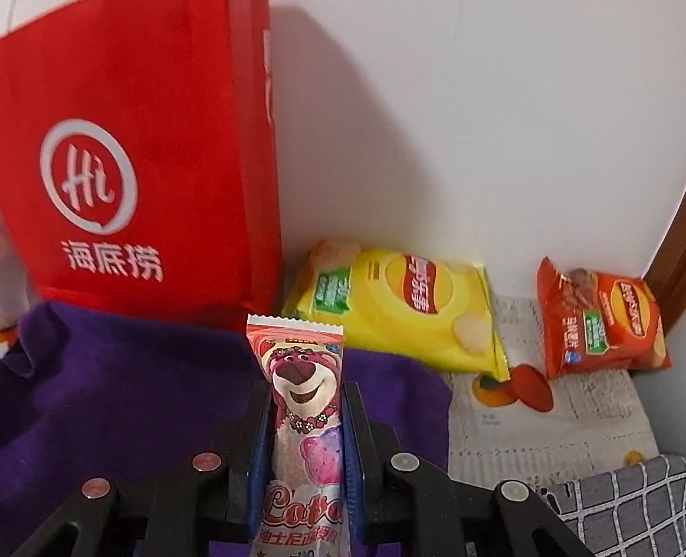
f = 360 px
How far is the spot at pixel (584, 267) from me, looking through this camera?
35.1 cm.
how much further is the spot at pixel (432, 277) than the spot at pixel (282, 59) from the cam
6.7 cm.
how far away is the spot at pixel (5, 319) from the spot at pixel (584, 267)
63.2 cm.
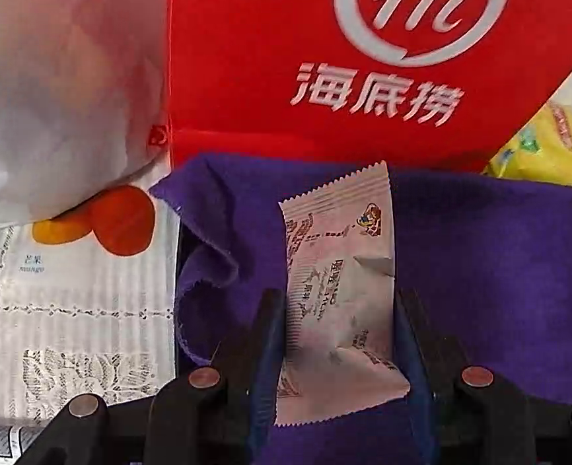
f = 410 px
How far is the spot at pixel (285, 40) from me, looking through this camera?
17.2 cm.
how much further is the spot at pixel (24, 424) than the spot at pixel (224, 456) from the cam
8.9 cm.
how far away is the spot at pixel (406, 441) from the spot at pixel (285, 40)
21.1 cm.
